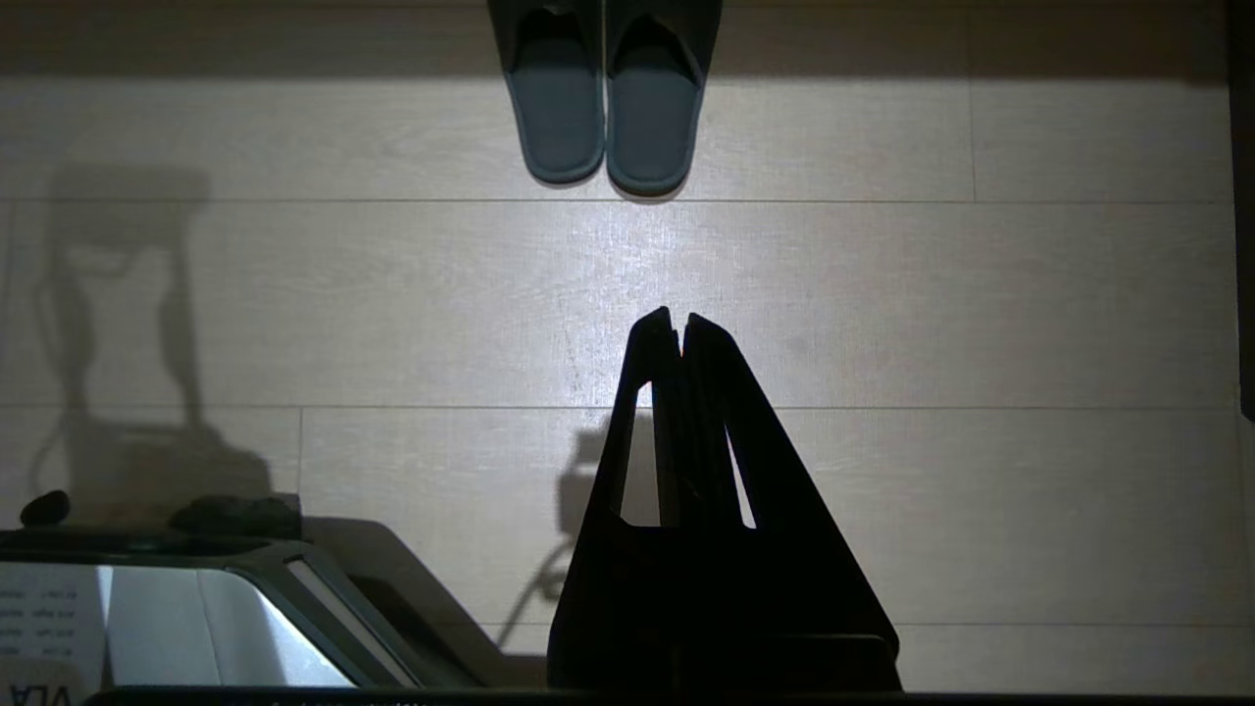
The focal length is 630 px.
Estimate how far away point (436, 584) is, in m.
0.58
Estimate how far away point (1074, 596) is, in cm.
57.7
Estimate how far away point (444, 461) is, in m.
0.59
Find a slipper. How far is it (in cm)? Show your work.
Location: (546, 30)
Opposite edges: (510, 92), (601, 89)
Size in the image = sqrt((601 - 510)^2 + (92 - 89)^2) = 91 px
Physical size: about 8.7 cm
Depth = focal length * physical size / size in the image = 630 * 8.7 / 91 = 60.2 cm
